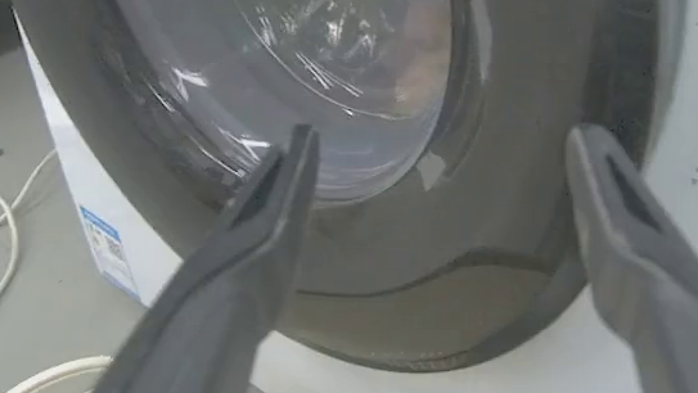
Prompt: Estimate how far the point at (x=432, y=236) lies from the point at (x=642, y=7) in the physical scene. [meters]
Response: Looks like 0.161 m.

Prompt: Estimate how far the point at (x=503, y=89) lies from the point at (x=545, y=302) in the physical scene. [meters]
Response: Looks like 0.102 m.

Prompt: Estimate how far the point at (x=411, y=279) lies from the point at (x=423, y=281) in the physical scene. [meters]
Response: Looks like 0.008 m.

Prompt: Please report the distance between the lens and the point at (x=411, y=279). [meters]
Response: 0.343 m or so.

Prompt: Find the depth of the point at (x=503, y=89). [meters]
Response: Approximately 0.245 m.

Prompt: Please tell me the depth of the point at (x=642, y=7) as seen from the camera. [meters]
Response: Roughly 0.189 m from the viewpoint.

